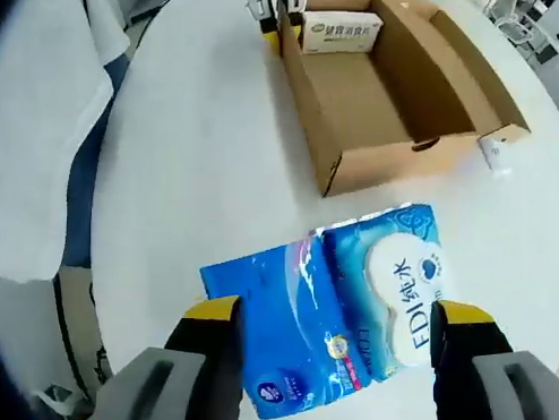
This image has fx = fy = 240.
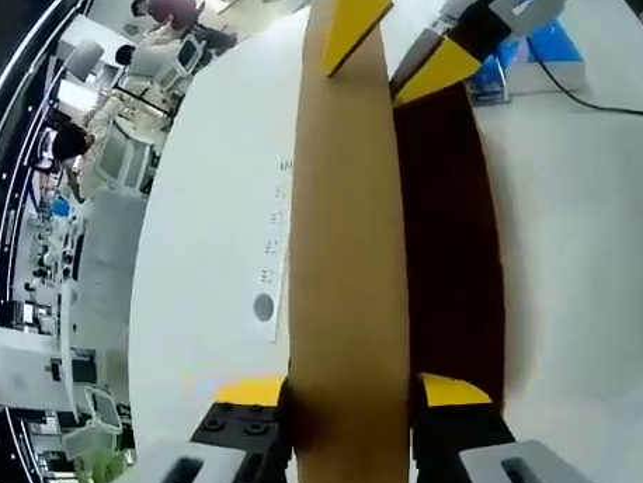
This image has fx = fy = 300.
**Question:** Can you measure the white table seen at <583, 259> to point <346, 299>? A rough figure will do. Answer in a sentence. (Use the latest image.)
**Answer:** The distance separating the white table seen at <583, 259> and point <346, 299> is roughly 0.26 m.

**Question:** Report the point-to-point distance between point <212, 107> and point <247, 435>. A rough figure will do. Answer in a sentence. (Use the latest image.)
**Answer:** From point <212, 107> to point <247, 435> it is 0.79 m.

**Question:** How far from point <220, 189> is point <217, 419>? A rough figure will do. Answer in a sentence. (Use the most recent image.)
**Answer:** As the crow flies, point <217, 419> to point <220, 189> is 0.53 m.

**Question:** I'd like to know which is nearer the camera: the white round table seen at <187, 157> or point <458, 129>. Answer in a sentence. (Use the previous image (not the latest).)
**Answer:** The nearer to the camera, of the white round table seen at <187, 157> and point <458, 129>, is point <458, 129>.

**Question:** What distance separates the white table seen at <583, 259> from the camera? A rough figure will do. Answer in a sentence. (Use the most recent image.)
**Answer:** The white table seen at <583, 259> sits 0.20 m from the camera.

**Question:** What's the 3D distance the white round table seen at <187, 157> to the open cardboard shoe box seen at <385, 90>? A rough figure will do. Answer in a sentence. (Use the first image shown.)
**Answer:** Measured in 3D, the distance from the white round table seen at <187, 157> to the open cardboard shoe box seen at <385, 90> is 0.29 m.

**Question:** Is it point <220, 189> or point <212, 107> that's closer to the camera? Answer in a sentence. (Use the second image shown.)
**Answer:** Point <220, 189> and point <212, 107> differ in depth, and the closer of them is point <220, 189>.

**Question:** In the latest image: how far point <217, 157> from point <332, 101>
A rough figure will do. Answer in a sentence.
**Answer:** Point <217, 157> and point <332, 101> are 0.54 m apart.

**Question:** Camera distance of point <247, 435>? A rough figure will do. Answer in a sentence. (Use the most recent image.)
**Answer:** The distance from the camera to point <247, 435> comes out to 0.07 m.

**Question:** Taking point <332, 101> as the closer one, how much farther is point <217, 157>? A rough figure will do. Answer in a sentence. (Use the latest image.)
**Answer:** Point <217, 157> is farther from the camera than point <332, 101> by 0.48 m.

